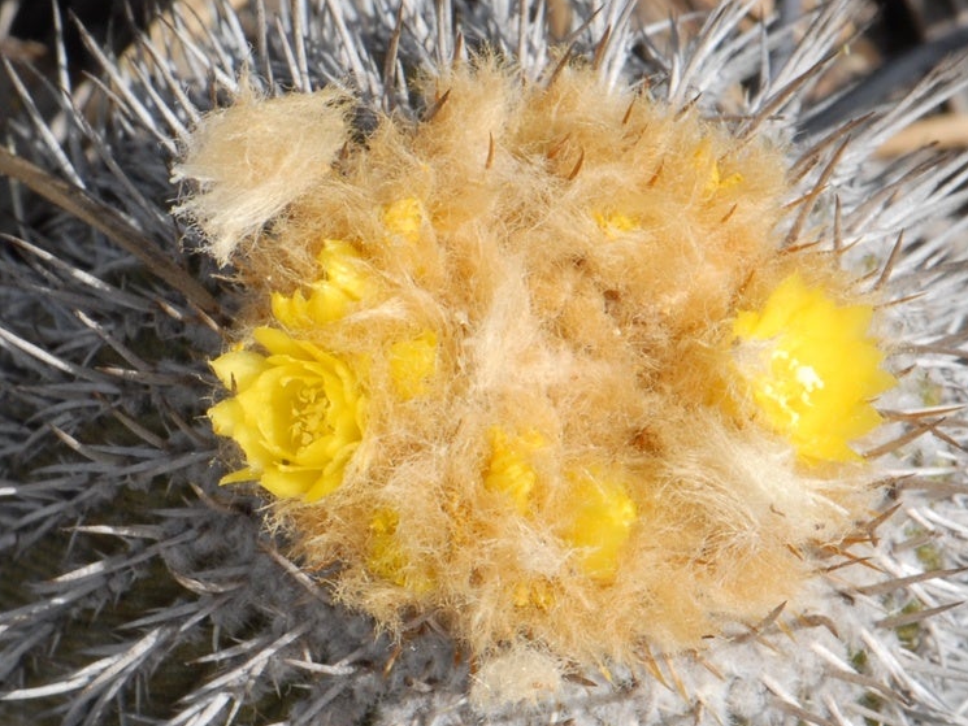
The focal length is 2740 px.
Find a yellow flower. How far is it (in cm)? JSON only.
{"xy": [814, 368], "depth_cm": 22.4}
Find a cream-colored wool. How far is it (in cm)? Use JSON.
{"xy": [537, 360], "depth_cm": 21.8}
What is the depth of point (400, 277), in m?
0.22
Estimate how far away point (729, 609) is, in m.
0.22
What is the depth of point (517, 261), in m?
0.22
